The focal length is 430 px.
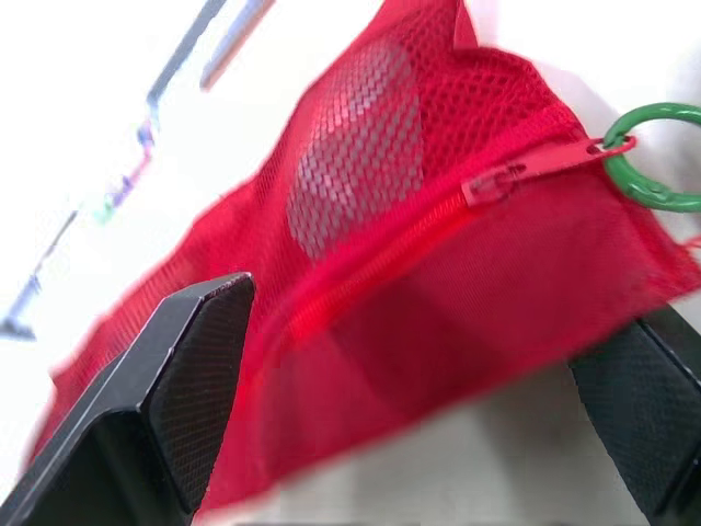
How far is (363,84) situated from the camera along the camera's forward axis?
0.432 ft

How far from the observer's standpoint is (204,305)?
74 millimetres

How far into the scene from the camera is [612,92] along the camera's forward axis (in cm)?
9.7

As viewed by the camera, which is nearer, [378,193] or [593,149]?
[593,149]

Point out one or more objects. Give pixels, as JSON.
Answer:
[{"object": "green zipper ring", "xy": [646, 164]}]

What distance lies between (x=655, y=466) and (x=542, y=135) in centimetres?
6.3

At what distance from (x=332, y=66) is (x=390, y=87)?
0.04 meters

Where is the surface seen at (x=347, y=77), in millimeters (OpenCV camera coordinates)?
(-1, -59, 138)

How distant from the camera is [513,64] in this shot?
0.10 m

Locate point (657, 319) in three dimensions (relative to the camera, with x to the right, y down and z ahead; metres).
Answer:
(0.050, 0.010, 0.068)

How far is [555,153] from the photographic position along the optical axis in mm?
84

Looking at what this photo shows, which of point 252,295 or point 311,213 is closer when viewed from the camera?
point 252,295

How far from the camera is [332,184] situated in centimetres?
12.6

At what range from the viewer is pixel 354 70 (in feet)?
0.45

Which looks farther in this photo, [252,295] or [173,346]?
[252,295]

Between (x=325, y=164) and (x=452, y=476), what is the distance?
9.1 centimetres

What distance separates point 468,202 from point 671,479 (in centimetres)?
5.6

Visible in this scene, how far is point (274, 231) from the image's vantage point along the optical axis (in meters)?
0.14
